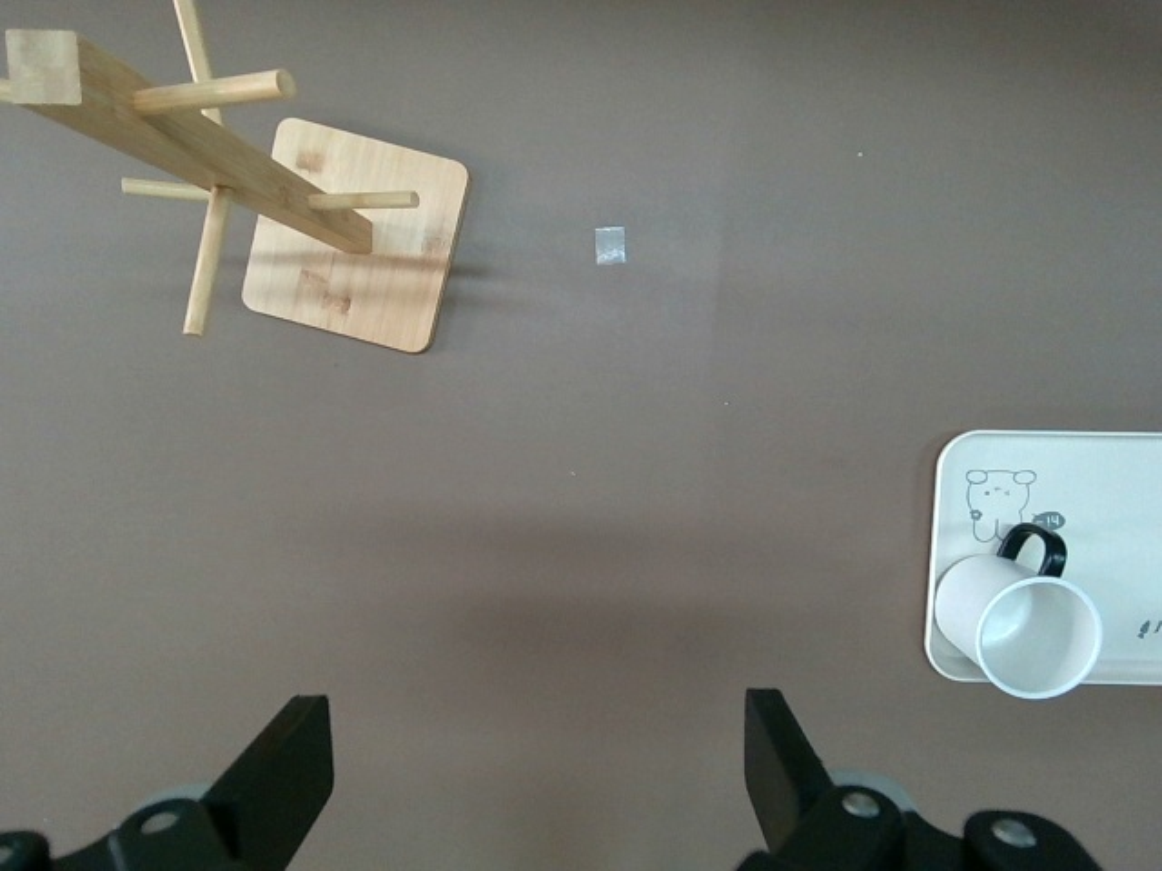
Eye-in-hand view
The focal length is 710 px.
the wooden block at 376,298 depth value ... 0.583 m
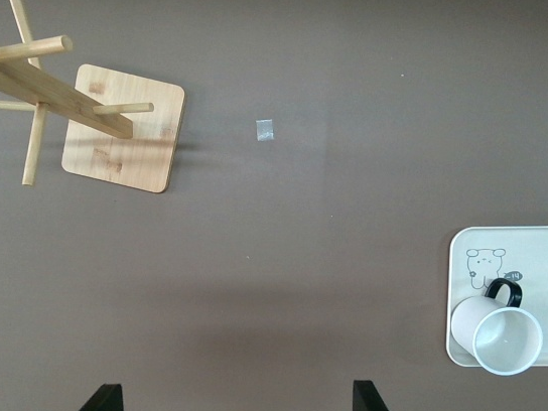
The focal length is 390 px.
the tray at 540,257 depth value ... 0.590 m
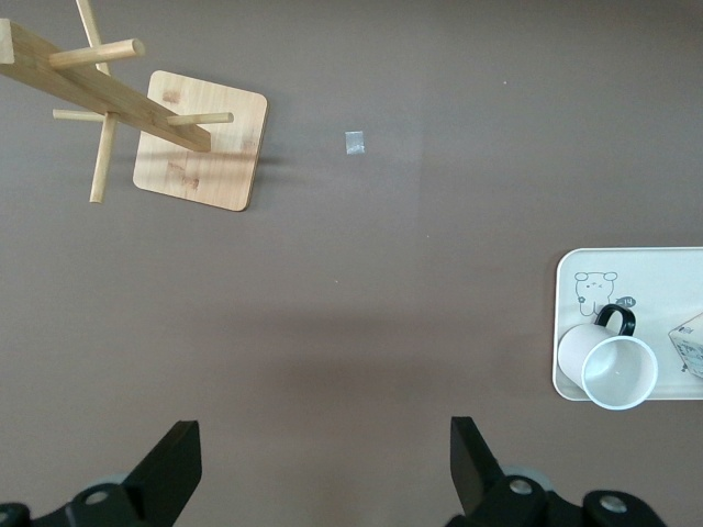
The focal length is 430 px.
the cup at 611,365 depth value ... 0.578 m
